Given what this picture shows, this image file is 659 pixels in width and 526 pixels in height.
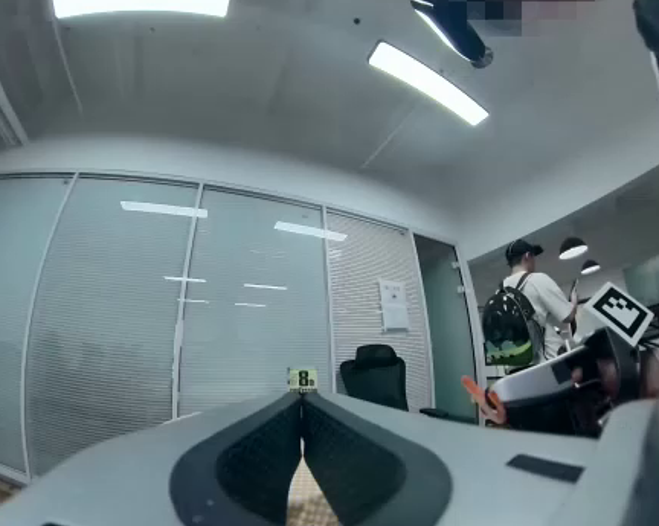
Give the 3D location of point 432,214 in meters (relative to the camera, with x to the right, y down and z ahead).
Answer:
(1.398, -0.667, 3.051)

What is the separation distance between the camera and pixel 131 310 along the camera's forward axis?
3.615 ft

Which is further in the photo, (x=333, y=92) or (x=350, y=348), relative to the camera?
(x=333, y=92)

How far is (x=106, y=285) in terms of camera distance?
3.470ft

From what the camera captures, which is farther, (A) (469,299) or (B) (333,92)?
(A) (469,299)

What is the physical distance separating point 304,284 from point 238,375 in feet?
2.707

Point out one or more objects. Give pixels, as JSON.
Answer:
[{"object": "glass partition wall", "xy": [185, 305]}]

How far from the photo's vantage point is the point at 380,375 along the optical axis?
5.246 feet

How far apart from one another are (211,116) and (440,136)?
2775mm

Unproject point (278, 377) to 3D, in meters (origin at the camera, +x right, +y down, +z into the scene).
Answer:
(-0.330, 0.773, 1.407)

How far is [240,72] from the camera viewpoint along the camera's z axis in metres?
1.848

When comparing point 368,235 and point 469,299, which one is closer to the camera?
point 368,235

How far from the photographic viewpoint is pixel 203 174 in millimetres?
1691

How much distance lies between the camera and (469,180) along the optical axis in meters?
3.124

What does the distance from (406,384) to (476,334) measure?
138.9 cm

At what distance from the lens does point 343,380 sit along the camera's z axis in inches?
61.09

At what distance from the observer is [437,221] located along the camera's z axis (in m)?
3.031

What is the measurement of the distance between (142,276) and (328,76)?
2.527 m
